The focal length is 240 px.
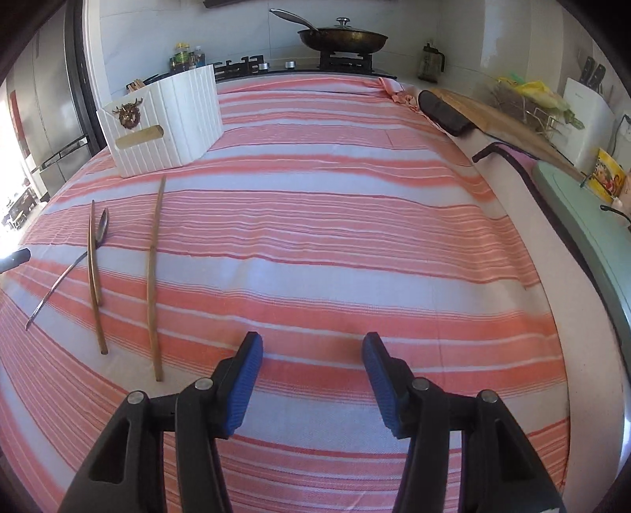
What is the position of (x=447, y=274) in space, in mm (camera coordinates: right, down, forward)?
(92, 1, 146)

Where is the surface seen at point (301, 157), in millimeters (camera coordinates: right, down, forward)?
(-11, -128, 247)

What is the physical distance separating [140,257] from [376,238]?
0.19 m

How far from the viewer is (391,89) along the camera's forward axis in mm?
450

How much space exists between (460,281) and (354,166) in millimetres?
156

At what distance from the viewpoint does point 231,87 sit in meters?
0.50

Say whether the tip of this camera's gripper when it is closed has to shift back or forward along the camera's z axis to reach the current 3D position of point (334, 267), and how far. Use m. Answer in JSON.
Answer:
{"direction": "forward", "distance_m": 0.024}

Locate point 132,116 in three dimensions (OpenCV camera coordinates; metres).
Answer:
(-0.222, -0.194, 0.190)

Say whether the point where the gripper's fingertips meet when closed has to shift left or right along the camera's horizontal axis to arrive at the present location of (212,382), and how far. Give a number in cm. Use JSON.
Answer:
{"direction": "left", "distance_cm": 3.6}

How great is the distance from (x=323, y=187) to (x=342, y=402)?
173mm

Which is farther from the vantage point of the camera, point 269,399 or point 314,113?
point 314,113

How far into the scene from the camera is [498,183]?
184 mm

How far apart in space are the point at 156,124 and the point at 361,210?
26.2cm

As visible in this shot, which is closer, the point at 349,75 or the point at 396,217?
the point at 396,217

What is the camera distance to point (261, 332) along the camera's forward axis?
0.13 m

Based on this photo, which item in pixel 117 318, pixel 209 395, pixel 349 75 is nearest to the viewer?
pixel 209 395

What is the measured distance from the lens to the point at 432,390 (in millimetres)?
69

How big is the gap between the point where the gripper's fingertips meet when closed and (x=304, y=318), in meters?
0.01

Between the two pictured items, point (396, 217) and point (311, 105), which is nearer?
point (396, 217)

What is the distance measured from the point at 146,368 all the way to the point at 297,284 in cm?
10.7

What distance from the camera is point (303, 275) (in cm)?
15.0

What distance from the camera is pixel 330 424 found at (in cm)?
9.7

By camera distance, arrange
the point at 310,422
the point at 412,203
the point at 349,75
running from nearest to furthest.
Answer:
the point at 310,422 < the point at 412,203 < the point at 349,75

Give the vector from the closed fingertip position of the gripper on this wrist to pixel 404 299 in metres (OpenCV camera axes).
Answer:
(0.054, -0.021, 0.008)

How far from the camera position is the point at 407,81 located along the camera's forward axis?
524mm

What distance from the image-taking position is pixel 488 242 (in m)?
0.16

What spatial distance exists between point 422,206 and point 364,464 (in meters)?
0.19
